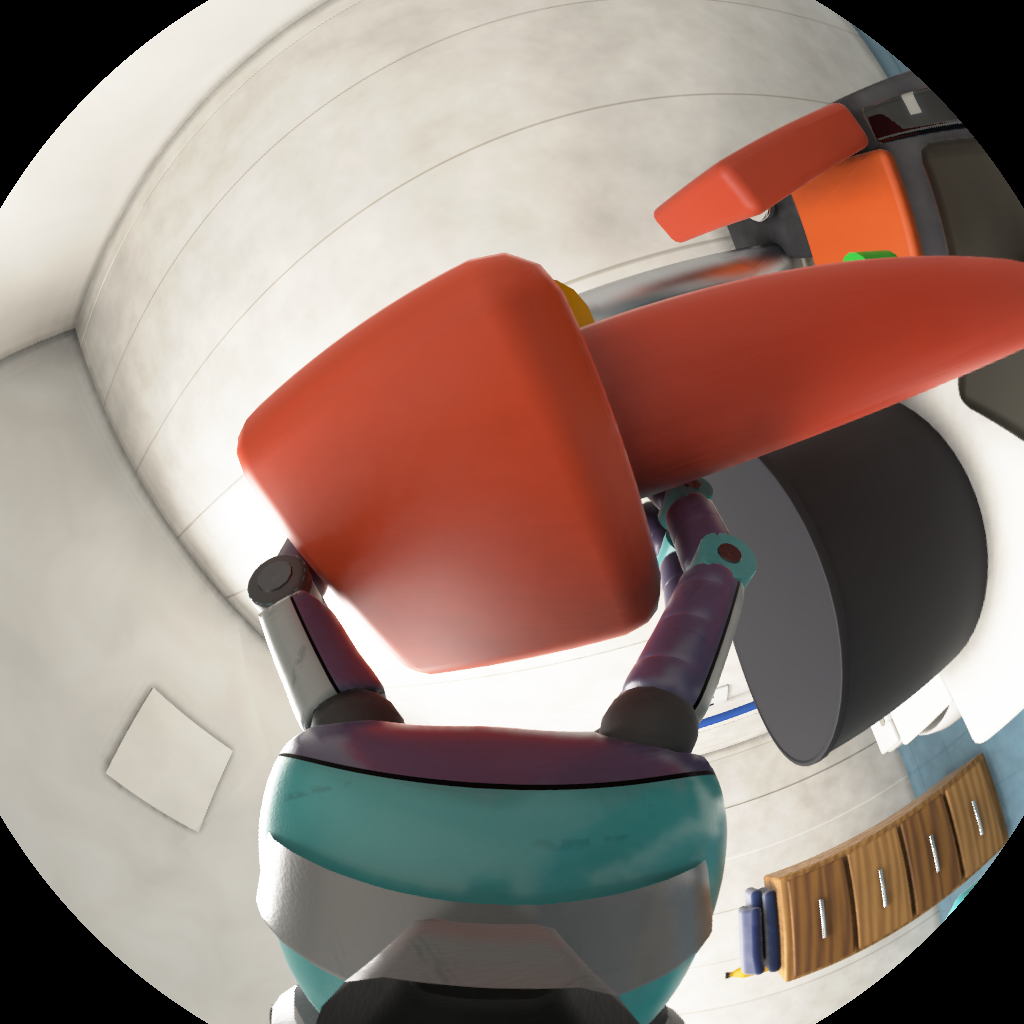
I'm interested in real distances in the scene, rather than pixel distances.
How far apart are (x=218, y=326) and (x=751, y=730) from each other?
8.490ft

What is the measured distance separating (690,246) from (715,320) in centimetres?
60.3

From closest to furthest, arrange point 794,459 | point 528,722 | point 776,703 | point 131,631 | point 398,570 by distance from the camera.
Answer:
point 398,570 → point 794,459 → point 776,703 → point 131,631 → point 528,722

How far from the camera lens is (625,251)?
45.4 cm

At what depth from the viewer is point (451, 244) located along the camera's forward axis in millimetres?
470

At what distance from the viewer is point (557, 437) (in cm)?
5.4

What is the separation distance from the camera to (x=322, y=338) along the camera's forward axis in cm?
56.3

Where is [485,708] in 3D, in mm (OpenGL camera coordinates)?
(-99, -738, -1207)

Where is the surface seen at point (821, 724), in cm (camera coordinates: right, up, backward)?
(28.1, -19.3, -19.8)

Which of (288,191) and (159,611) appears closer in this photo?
(288,191)

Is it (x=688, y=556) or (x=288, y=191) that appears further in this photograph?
(x=288, y=191)

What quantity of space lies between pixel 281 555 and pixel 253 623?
146.4 cm

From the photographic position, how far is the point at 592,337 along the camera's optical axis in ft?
0.236

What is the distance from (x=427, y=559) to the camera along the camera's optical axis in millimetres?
69

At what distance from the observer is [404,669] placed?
1.107 m

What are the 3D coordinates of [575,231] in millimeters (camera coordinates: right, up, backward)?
(102, 449, -446)

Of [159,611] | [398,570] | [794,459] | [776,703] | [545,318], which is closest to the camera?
[545,318]

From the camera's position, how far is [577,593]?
0.070 m

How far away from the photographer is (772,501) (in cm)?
25.8

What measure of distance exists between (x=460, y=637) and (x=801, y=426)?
0.318ft

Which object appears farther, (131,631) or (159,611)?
(159,611)

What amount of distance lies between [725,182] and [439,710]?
156.1cm

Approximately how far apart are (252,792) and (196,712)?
0.363m
